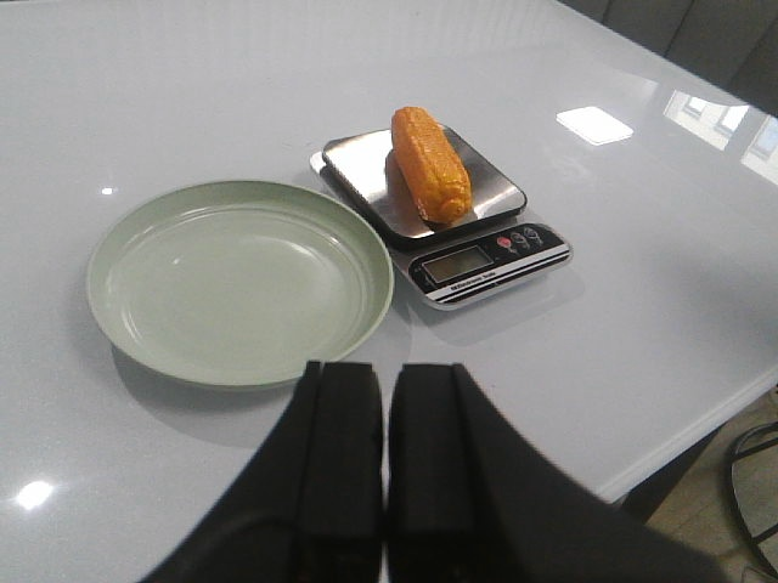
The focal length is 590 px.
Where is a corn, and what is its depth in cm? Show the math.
Pixel: (433, 170)
Edges: (404, 175), (455, 153)
Size in pixels = √((455 − 404)² + (175 − 153)²) = 56 px
True size ≈ 4.3 cm
Distance from the camera = focal length × true size ÷ size in pixels = 590 × 4.3 ÷ 56 = 45.3 cm
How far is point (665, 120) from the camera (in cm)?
73.3
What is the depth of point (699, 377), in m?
0.432
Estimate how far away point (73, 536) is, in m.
0.294
